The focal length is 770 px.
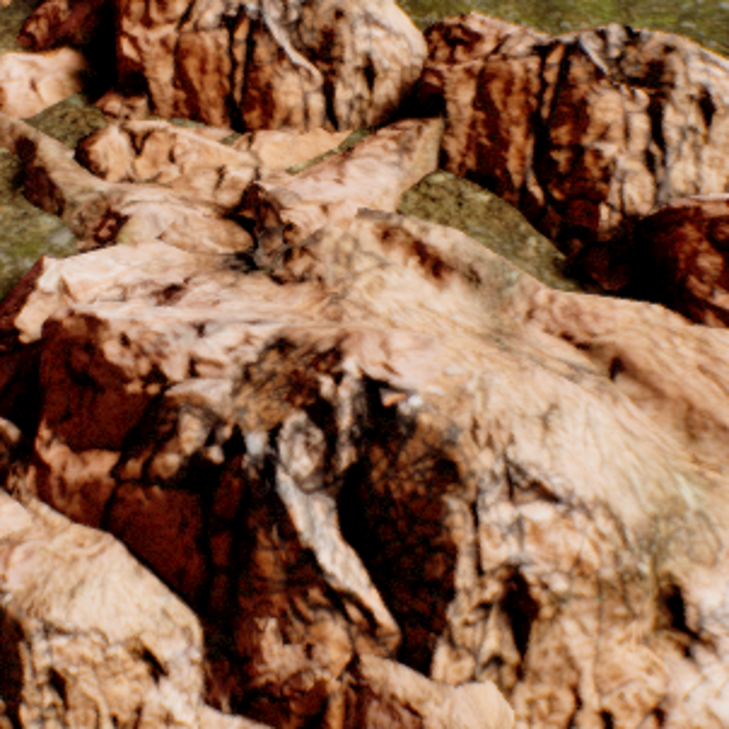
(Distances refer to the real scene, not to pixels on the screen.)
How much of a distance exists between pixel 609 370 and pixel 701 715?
11257mm

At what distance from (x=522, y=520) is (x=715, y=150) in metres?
25.9

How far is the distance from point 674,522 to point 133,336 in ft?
50.4

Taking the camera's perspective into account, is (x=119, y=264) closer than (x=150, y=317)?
No

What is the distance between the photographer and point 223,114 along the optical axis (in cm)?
3840

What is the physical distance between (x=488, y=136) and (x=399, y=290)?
43.1 ft

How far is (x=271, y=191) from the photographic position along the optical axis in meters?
31.6

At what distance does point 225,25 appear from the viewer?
123 ft

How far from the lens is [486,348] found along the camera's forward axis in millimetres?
26382

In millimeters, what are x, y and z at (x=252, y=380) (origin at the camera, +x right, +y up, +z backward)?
(-3152, -347, -21263)

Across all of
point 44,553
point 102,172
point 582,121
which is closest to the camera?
point 44,553

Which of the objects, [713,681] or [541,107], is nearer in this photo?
[713,681]

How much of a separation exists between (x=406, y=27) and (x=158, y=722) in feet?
119

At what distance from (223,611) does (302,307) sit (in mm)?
10860

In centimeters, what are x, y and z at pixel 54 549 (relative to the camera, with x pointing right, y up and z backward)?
(-780, -454, -1925)

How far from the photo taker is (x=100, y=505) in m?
20.6

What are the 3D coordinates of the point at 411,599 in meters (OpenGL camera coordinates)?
(0.90, -5.25, -19.35)

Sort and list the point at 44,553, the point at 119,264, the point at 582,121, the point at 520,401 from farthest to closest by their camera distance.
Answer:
1. the point at 582,121
2. the point at 119,264
3. the point at 520,401
4. the point at 44,553

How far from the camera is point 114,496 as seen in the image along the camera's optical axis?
67.2 feet

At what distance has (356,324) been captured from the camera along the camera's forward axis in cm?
2585

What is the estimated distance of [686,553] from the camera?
2300 cm

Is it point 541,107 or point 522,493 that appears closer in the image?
point 522,493

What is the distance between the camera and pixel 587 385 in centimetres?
2799
